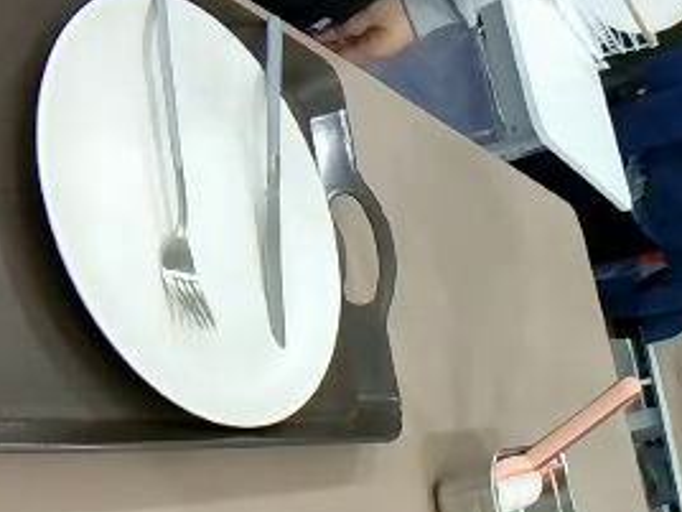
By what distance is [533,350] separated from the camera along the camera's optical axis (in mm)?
982

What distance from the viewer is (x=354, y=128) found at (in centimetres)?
75.8

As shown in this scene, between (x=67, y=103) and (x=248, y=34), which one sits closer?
(x=67, y=103)

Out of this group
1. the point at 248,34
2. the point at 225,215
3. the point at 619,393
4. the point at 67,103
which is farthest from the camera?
the point at 619,393

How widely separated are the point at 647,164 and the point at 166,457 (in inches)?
65.58

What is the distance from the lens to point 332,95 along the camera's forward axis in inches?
26.99

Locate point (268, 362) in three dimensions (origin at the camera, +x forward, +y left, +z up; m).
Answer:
(0.529, 0.042, -0.061)

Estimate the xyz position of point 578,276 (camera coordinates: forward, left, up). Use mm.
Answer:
(1235, -323, -26)

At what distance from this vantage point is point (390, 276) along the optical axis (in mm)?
689

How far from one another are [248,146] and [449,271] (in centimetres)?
32.4

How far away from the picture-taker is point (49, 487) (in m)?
0.39

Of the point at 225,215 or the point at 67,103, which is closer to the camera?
the point at 67,103

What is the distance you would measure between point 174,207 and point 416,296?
1.022 feet

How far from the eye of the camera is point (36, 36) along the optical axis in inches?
17.97

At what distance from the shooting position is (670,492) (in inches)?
79.53

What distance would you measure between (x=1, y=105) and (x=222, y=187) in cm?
15.5

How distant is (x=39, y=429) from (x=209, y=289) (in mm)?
145

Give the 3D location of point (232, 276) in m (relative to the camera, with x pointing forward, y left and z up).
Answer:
(0.533, 0.063, -0.011)

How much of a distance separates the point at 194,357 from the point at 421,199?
15.60 inches

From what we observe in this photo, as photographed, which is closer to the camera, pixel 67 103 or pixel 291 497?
pixel 67 103

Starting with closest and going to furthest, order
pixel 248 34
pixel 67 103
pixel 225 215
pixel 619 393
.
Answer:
1. pixel 67 103
2. pixel 225 215
3. pixel 248 34
4. pixel 619 393

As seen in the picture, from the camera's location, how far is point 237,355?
50.9cm

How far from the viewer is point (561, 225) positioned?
121.7cm
